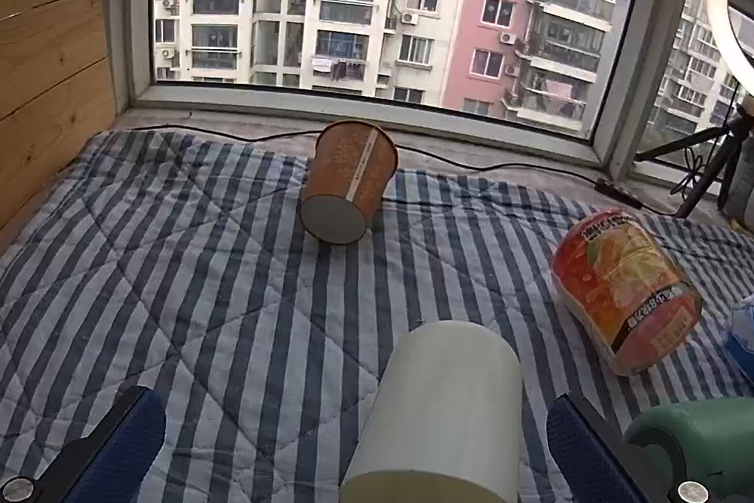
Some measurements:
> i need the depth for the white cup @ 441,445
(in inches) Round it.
about 6 inches
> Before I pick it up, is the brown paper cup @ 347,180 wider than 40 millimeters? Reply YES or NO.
YES
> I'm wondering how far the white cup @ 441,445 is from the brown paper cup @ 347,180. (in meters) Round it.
about 0.22 meters
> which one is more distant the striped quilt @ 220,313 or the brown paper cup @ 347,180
the brown paper cup
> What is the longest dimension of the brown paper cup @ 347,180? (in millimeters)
about 106 millimeters
